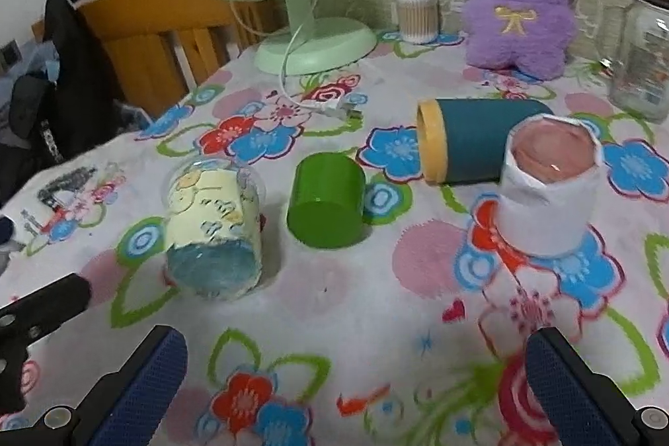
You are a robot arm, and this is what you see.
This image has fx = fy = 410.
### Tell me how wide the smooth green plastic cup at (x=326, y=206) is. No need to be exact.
47 millimeters.

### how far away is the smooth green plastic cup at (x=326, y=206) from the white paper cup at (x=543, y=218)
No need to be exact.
133 millimeters.

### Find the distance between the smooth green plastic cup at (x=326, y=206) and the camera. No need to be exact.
253 millimeters.

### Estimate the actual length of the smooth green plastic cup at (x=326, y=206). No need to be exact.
65 millimeters.

